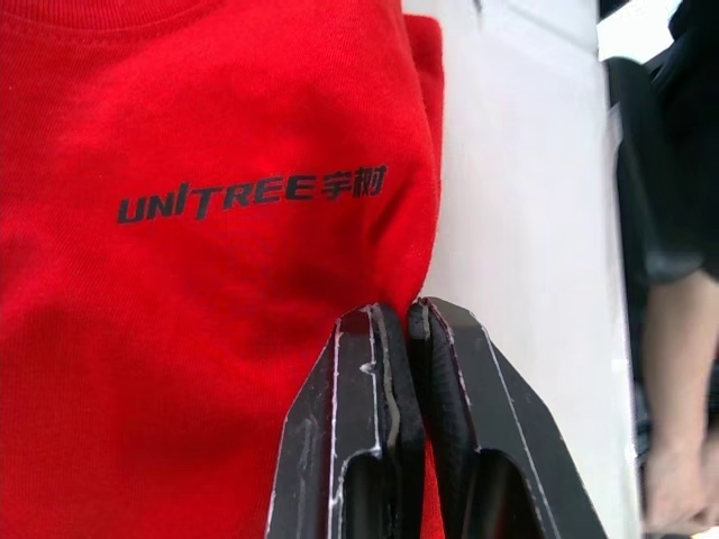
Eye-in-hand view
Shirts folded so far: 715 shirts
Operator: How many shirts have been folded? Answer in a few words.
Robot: 715 shirts
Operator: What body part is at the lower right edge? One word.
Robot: Arm
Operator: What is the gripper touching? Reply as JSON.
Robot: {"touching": "red fabric"}
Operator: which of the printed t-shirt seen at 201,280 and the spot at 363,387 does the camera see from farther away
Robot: That's the printed t-shirt seen at 201,280.
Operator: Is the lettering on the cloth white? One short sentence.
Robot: No, the lettering is black.
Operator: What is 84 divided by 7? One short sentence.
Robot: 84 divided by 7 is 12.
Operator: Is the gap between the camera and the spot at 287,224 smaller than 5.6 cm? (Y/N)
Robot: N
